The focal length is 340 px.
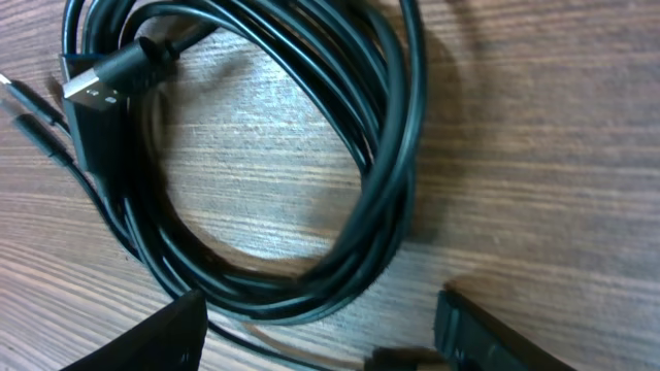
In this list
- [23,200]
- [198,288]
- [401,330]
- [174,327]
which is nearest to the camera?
[174,327]

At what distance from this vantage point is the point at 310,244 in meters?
0.112

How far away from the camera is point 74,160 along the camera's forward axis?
0.514 feet

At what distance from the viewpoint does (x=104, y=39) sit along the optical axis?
10.5cm

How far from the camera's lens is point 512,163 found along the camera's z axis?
0.080 metres

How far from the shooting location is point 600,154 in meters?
0.073

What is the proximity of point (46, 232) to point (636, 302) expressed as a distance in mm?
255

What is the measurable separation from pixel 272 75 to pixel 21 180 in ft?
0.579

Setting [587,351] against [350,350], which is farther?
[350,350]

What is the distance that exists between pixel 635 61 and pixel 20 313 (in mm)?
346

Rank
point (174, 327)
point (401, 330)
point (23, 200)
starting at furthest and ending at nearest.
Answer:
point (23, 200) → point (401, 330) → point (174, 327)

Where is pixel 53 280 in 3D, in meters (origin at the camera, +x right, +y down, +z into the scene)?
(-0.165, 0.058, 0.200)

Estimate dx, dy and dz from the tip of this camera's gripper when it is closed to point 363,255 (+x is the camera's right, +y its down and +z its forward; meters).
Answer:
(0.011, -0.015, 0.000)

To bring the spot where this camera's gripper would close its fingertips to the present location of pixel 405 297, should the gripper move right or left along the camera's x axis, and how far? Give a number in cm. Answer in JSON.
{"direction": "right", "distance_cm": 2.4}

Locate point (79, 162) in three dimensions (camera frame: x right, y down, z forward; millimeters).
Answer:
(-84, -8, 113)

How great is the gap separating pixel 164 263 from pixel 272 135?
70 millimetres

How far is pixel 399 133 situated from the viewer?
78 millimetres

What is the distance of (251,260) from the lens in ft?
0.411

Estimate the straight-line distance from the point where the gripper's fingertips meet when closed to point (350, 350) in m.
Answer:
0.033

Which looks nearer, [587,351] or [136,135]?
[587,351]

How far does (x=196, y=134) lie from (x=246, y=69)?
0.107 feet

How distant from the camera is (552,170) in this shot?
3.04 inches

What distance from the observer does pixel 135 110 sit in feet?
0.420

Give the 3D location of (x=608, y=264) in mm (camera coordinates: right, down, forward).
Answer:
(66, 19, 77)

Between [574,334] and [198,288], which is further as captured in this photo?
[198,288]

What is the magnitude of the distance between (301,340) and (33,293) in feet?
0.668

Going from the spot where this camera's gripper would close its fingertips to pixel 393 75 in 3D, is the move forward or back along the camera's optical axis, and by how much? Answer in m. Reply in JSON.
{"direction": "back", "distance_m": 0.018}
